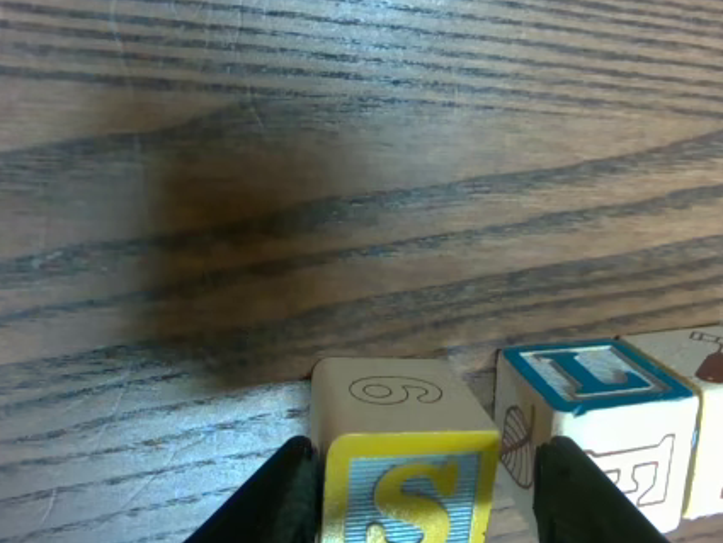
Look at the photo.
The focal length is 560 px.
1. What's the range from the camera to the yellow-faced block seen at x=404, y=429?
0.090 meters
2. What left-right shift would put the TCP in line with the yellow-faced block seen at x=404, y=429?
0.002 meters to the left
